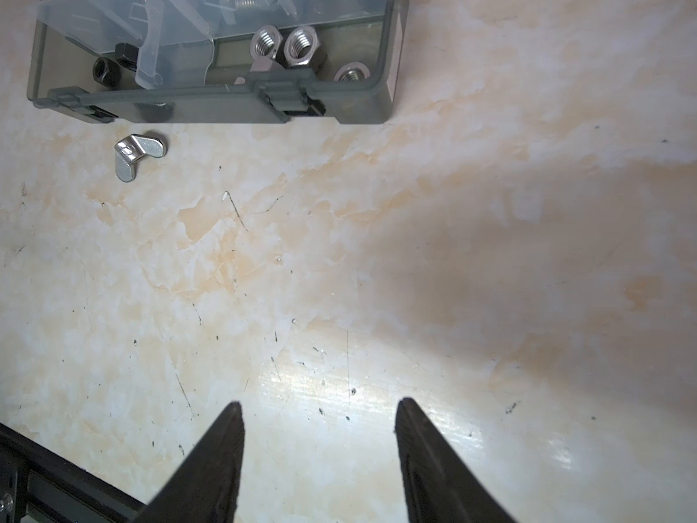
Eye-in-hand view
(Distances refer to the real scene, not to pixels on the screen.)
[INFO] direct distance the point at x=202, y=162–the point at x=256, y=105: 0.086 m
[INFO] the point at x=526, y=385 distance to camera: 0.155 m
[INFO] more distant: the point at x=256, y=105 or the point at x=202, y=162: the point at x=202, y=162
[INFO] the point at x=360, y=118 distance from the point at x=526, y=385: 0.156 m
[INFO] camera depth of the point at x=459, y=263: 0.165 m
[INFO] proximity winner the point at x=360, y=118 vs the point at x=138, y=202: the point at x=360, y=118
